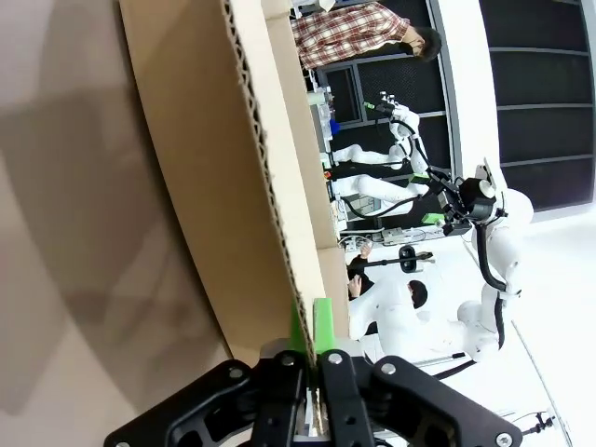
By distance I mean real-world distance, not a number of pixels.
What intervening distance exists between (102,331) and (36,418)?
64 millimetres

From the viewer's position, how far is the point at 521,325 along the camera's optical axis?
2.918m

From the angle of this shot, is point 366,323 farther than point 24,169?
Yes

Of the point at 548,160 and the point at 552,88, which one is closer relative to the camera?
the point at 552,88

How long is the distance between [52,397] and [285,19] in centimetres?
45.6

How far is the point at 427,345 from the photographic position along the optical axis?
2.900 ft

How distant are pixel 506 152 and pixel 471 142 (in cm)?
65.8

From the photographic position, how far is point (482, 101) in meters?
3.929

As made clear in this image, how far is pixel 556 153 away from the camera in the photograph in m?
4.133

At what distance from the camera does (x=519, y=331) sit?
283.2cm

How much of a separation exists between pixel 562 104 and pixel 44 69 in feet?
18.828

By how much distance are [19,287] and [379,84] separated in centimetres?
459.9

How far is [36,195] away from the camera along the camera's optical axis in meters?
0.121

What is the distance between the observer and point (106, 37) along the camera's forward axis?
17.1 centimetres

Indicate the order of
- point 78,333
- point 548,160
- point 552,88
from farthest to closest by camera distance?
point 548,160
point 552,88
point 78,333

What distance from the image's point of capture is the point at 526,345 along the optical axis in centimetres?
262.1

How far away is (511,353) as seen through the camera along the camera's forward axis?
104.55 inches

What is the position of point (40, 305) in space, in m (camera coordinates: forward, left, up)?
(0.115, 0.113, -0.034)

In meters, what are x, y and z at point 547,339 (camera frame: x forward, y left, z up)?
(2.615, -2.514, -1.117)

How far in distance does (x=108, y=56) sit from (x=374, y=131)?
467.1 cm

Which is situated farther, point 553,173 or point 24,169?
point 553,173

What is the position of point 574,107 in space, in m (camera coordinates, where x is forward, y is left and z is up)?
(3.683, -4.247, 1.859)

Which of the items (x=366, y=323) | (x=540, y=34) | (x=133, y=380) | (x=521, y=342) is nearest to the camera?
(x=133, y=380)
